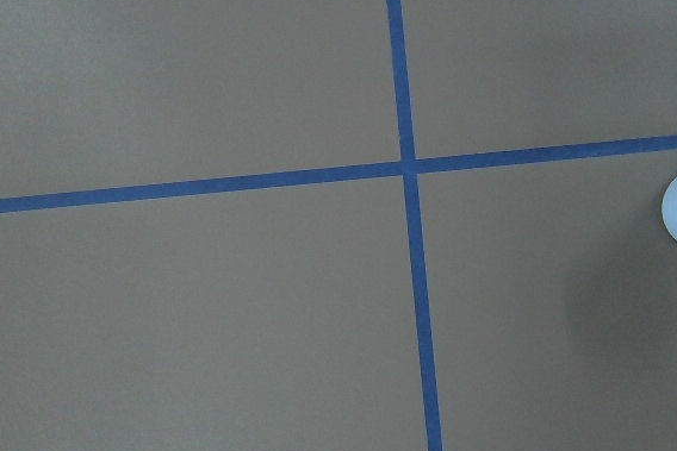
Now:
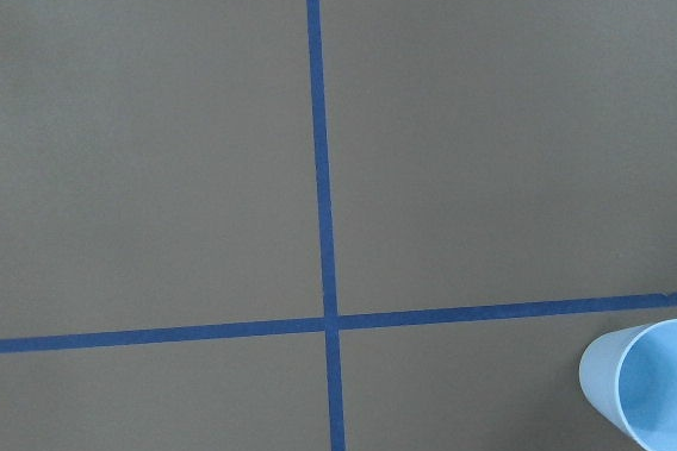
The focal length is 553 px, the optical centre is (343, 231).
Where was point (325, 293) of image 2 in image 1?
[402, 136]
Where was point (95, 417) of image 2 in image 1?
[175, 265]
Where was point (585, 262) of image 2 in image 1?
[670, 98]
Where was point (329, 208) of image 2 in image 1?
[404, 48]
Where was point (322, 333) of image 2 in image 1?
[400, 177]
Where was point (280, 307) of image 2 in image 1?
[356, 152]
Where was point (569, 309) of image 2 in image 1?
[652, 146]
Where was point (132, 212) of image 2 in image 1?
[197, 58]
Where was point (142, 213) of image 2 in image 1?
[207, 59]
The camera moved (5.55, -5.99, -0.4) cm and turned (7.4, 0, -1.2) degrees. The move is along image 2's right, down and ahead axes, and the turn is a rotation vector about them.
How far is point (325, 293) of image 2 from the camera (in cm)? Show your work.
In image 1: (402, 136)
Lens distortion: small
With the camera's turn undone = (402, 136) rotated by (-7.4, 0, 1.2) degrees = (402, 210)
Shift in y = 210 - 293 = -83 px
Pixels from centre = 210 - 231 = -21 px
Depth = (focal length * move down - pixels from centre * move ahead) / shift = (553 * (-5.99) - (-21) * (-0.4)) / (-83) = (-3312.47 - 8.4) / (-83) = -3320.87 / (-83) = 40.0 cm
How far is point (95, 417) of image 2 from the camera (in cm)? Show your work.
In image 1: (175, 265)
Lens distortion: small
With the camera's turn undone = (175, 265) rotated by (-7.4, 0, 1.2) degrees = (171, 334)
Shift in y = 334 - 417 = -83 px
Pixels from centre = 334 - 231 = 103 px
Depth = (focal length * move down - pixels from centre * move ahead) / shift = (553 * (-5.99) - 103 * (-0.4)) / (-83) = (-3312.47 - (-41.2)) / (-83) = -3271.27 / (-83) = 39.4 cm
